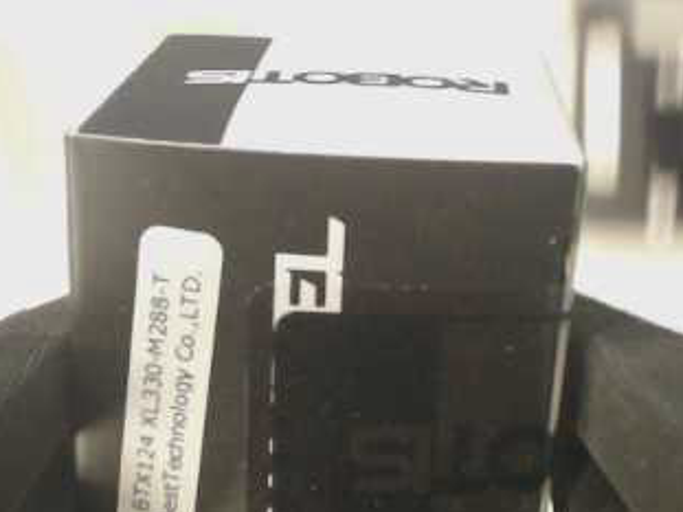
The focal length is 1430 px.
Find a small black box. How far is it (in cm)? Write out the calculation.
Location: (323, 256)
Edges: (75, 346), (556, 393)
Size in the image = sqrt((556 - 75)^2 + (393 - 346)^2) = 483 px
True size ≈ 4.5 cm
Depth = focal length * true size / size in the image = 1430 * 4.5 / 483 = 13.3 cm
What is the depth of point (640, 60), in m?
0.368
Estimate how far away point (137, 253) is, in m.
0.130
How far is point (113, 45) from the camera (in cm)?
41.5
